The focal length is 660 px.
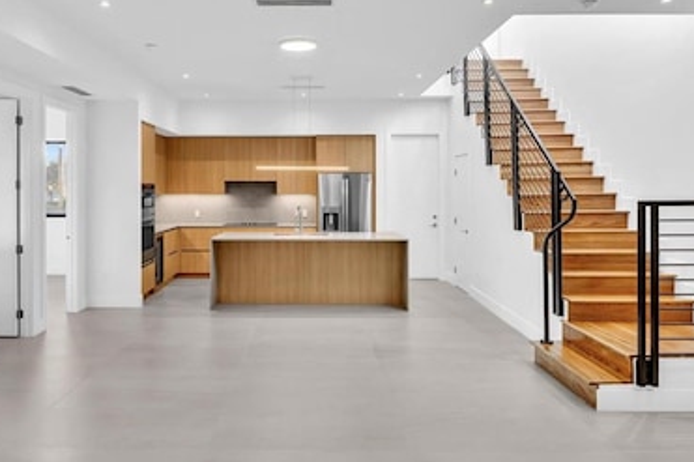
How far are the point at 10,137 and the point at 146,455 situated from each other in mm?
4060

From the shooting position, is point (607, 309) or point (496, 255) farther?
point (496, 255)

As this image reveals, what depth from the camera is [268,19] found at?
523 centimetres

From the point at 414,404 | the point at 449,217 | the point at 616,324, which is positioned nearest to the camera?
the point at 414,404

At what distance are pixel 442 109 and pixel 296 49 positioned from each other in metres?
4.63

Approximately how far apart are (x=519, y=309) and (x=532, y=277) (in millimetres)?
548

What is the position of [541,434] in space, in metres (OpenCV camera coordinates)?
(1.10, 1.16, 3.92)

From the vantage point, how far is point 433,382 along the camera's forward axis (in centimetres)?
494

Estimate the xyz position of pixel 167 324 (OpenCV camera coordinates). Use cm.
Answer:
(-192, 99, 697)

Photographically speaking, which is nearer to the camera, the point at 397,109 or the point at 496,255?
the point at 496,255

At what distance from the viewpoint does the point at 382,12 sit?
5126 mm

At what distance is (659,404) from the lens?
442cm

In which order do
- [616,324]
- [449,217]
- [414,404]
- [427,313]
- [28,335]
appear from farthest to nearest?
[449,217]
[427,313]
[28,335]
[616,324]
[414,404]

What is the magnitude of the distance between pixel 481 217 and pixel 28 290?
208 inches

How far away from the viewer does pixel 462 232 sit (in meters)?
9.49

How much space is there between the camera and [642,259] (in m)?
4.39

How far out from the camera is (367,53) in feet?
22.0

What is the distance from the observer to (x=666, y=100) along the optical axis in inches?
226

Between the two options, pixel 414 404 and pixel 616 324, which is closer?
pixel 414 404

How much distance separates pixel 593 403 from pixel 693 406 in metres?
0.62

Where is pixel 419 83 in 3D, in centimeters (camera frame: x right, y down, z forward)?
(93, -192, 861)

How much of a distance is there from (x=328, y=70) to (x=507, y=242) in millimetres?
2795

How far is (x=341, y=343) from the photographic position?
6201mm
